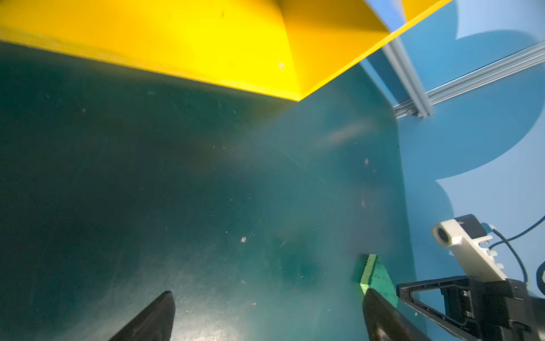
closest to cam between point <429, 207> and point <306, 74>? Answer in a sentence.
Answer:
Point <306, 74> is closest.
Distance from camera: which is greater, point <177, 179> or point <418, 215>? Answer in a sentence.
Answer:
Point <418, 215> is the farther one.
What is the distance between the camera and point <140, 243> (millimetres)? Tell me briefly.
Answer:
Somewhere near 141 millimeters.
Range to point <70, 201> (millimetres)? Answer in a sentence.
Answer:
I'd estimate 121 millimeters.
